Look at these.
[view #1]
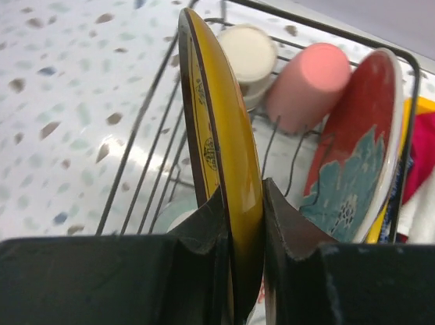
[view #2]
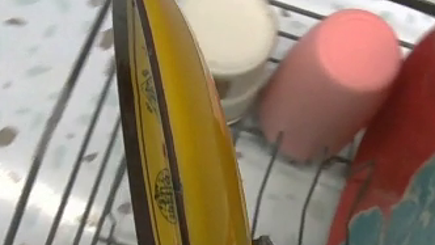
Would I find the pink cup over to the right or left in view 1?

right

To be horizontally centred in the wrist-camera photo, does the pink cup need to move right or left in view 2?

left

